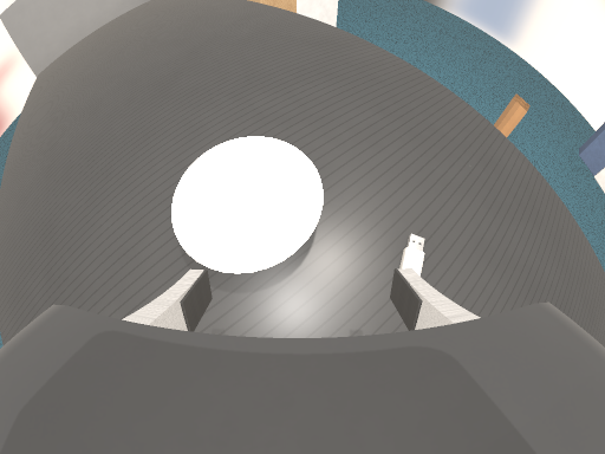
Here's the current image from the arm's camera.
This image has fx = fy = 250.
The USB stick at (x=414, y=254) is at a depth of 166 mm.
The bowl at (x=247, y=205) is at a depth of 188 mm.
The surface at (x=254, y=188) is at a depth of 194 mm.
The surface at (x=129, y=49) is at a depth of 355 mm.
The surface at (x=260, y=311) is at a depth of 161 mm.
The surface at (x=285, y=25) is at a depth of 338 mm.
